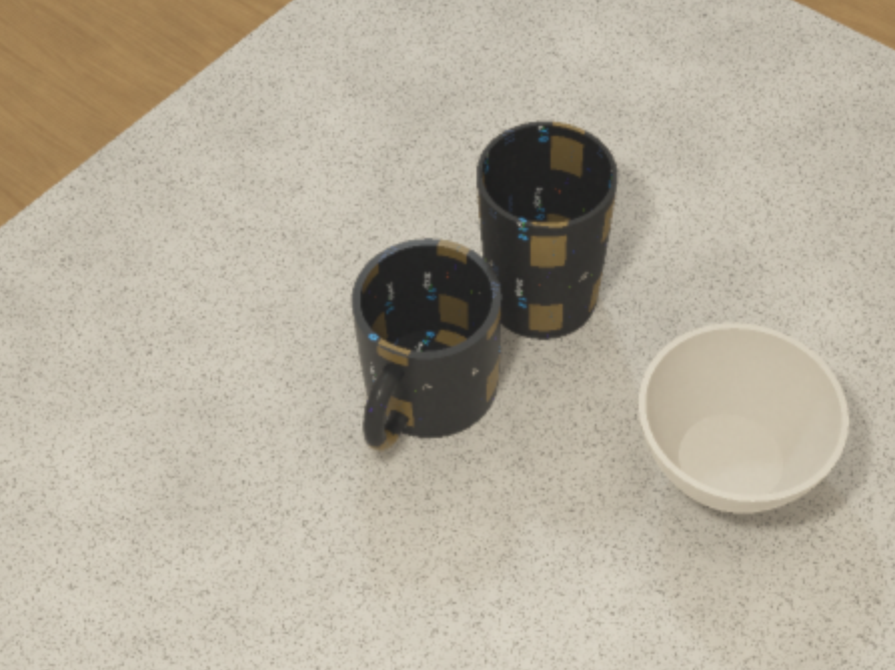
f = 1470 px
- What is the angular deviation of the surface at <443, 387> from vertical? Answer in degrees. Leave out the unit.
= 1
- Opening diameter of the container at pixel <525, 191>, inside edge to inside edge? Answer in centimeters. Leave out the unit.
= 6.2
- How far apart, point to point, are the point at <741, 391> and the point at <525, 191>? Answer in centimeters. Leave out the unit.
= 15.0
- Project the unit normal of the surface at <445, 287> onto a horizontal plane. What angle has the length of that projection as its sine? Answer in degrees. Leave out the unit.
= 89
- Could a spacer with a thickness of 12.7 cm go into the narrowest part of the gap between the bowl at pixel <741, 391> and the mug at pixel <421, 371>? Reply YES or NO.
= NO
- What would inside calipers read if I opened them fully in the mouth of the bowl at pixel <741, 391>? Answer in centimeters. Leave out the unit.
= 9.0
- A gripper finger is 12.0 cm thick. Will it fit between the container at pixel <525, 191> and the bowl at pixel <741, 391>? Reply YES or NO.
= NO
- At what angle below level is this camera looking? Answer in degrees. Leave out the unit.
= 55
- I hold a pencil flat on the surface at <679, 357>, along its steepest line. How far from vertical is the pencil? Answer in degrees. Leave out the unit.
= 16
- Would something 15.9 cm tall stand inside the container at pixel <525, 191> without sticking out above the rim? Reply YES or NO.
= NO
